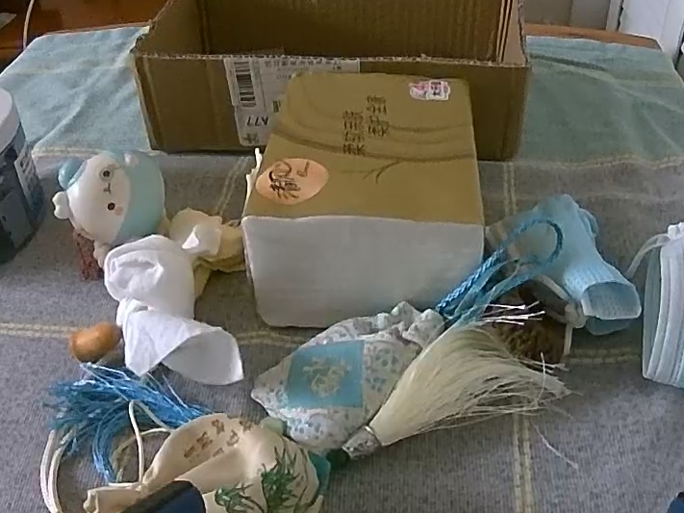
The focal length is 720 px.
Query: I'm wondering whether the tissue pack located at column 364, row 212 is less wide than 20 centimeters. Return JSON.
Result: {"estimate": true}
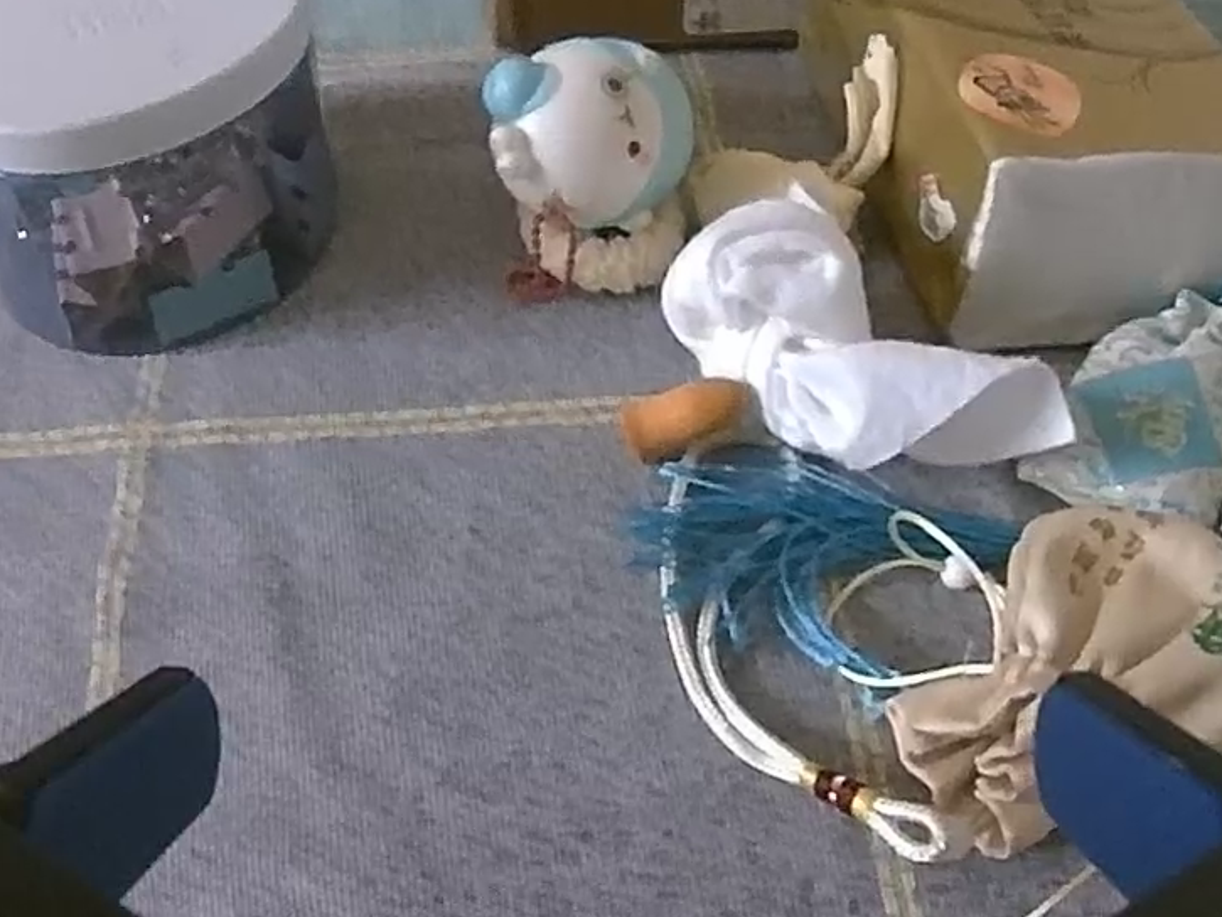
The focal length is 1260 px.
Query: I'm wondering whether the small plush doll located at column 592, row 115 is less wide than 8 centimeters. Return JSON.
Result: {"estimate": true}
